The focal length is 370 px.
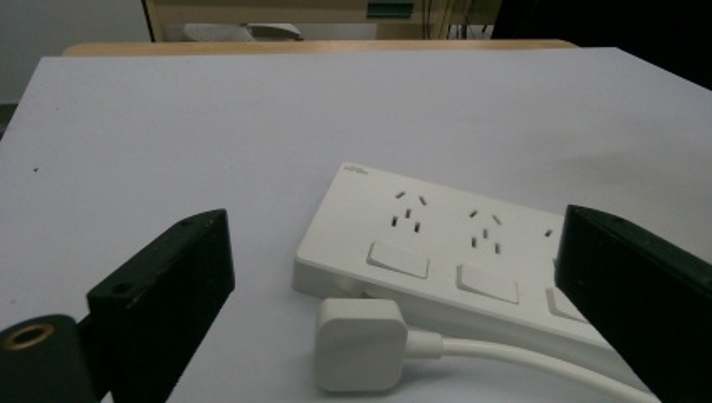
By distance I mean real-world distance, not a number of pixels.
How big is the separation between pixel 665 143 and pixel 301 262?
0.397 m

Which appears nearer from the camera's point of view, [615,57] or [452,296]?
[452,296]

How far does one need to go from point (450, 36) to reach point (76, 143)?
63.18 inches

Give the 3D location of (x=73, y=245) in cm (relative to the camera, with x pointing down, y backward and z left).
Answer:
(2.3, -19.1, 15.0)

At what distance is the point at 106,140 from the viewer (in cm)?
26.0

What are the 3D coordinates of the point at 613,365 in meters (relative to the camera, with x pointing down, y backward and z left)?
(0.075, -0.165, -0.117)

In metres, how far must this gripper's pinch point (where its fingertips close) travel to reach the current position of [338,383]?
0.078

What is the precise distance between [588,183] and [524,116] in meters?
0.106

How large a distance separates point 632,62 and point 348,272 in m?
0.621

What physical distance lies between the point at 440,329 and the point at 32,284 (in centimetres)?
19.6

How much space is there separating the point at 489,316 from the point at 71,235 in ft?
0.720

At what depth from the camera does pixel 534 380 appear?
0.550 ft

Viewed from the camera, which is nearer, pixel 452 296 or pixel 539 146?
pixel 452 296

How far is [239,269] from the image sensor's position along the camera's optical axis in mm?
194

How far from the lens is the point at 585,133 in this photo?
0.358 meters

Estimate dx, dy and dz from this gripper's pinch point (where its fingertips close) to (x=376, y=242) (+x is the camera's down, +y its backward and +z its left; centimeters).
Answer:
(1.3, -7.1, -0.1)

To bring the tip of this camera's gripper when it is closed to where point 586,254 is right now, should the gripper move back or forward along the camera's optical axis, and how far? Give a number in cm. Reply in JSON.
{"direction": "back", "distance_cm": 3.8}

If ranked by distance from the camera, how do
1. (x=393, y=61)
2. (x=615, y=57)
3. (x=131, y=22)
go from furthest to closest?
(x=131, y=22), (x=615, y=57), (x=393, y=61)

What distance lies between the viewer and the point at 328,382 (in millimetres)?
149

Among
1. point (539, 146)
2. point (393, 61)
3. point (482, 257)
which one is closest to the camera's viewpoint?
point (482, 257)

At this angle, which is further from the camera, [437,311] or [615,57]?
[615,57]

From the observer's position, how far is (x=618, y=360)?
16.2 centimetres

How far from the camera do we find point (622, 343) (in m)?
0.069

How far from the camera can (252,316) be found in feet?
0.574

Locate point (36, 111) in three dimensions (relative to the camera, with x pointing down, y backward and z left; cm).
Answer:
(-6.9, -27.5, 24.3)

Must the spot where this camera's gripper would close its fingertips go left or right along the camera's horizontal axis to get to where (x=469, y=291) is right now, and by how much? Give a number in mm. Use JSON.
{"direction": "right", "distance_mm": 44}

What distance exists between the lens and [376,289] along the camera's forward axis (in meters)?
0.171
